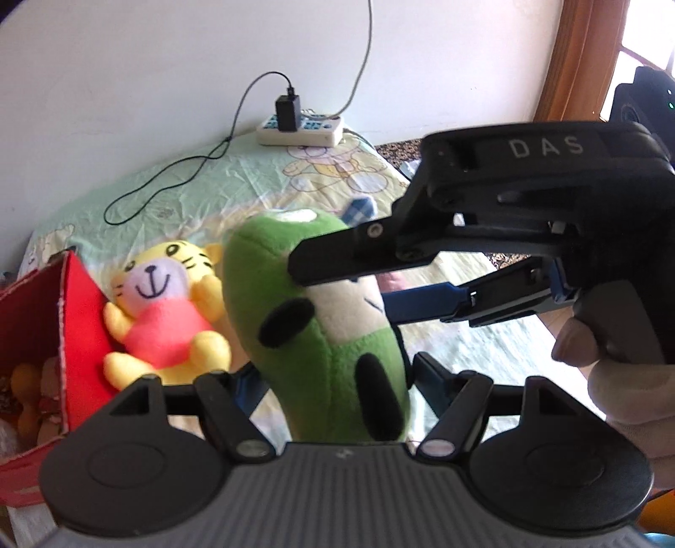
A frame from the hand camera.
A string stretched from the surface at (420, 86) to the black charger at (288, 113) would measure 35 cm.
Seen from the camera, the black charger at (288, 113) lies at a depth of 48 cm.
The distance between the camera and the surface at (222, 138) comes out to 51 cm.
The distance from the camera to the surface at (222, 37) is 39 cm.
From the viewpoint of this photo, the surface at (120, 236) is 34 cm away.
